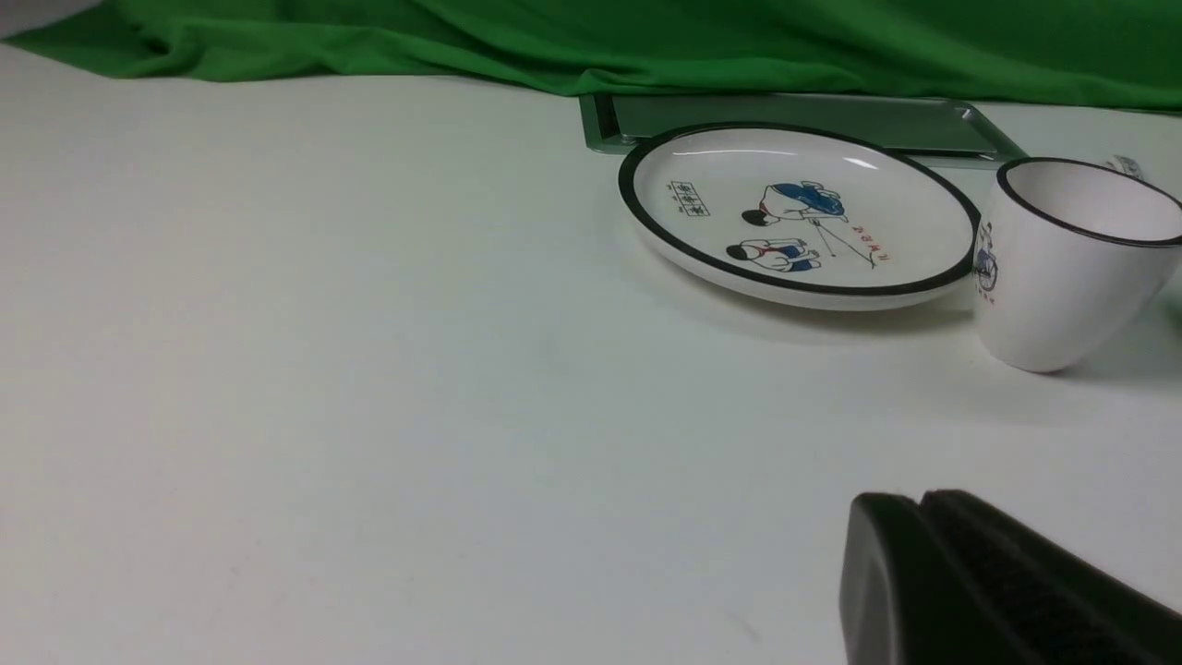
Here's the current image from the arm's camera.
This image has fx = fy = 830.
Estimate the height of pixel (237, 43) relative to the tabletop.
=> Its height is 1.9cm.
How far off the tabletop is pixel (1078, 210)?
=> It's 5.8cm up.
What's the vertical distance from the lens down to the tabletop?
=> The camera is at 21.4cm.
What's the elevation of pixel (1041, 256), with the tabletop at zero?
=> It's 6.0cm up.
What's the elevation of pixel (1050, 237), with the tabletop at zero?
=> It's 6.9cm up.
